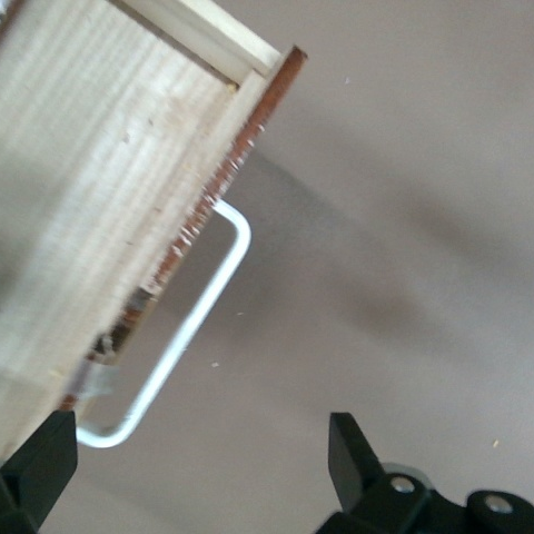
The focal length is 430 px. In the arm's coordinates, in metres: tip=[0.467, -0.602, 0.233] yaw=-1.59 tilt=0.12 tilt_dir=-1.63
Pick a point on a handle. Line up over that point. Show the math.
Handle: pixel (94, 436)
Going straight down, the gripper lands at: (187, 313)
Error right in the image ≈ -0.062 m
Error up in the image ≈ -0.046 m
Image right, in the arm's axes = (cos(yaw), sin(yaw)) = (cos(-1.59), sin(-1.59)) = (-0.019, -1.000)
Image up, in the arm's axes = (-sin(yaw), cos(yaw)) = (1.000, -0.019)
Move = error right × image right + error up × image up = -0.062 × (-0.019, -1.000) + (-0.046) × (1.000, -0.019) = (-0.045, 0.063) m
New position = tip + move = (0.467, -0.602) + (-0.045, 0.063) = (0.422, -0.539) m
Length of the move = √((-0.045)² + 0.063²) = 0.077 m
Lined up already (within 0.02 m)? 0.077 ≥ 0.02, so no
